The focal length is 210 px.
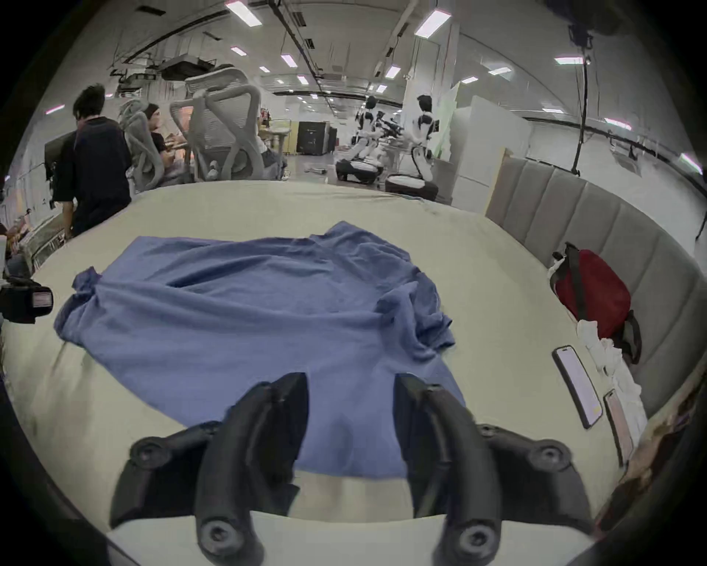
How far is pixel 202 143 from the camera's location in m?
0.732

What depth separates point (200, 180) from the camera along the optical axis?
0.902m

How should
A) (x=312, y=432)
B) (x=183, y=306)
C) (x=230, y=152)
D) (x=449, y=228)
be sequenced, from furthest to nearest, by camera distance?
(x=230, y=152) → (x=449, y=228) → (x=183, y=306) → (x=312, y=432)

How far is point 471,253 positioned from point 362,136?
3307 millimetres

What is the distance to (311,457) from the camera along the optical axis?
0.402 feet

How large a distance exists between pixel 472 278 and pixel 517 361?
20.1 cm

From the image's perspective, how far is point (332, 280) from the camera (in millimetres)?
301

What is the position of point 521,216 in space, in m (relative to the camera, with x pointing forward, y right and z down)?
(0.642, 0.681, -0.269)

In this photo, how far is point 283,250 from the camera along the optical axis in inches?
13.26

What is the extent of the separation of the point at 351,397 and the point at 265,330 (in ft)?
0.383

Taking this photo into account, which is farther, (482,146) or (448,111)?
(448,111)

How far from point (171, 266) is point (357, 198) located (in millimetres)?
607

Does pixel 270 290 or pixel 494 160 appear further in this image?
pixel 494 160

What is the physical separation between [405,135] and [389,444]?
282.7 centimetres

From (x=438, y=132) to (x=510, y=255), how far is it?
2.565 meters

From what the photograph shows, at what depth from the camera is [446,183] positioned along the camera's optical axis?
2.734 m

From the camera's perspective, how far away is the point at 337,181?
10.415 feet

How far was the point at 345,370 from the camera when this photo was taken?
193mm

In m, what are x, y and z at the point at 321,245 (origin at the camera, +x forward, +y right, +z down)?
(0.351, -0.055, -0.065)

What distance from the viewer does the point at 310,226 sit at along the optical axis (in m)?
0.463

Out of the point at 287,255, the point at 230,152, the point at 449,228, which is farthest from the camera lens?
the point at 230,152

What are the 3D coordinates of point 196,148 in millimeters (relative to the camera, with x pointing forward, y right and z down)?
(750, -836, -717)

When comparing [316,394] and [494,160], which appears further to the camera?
[494,160]
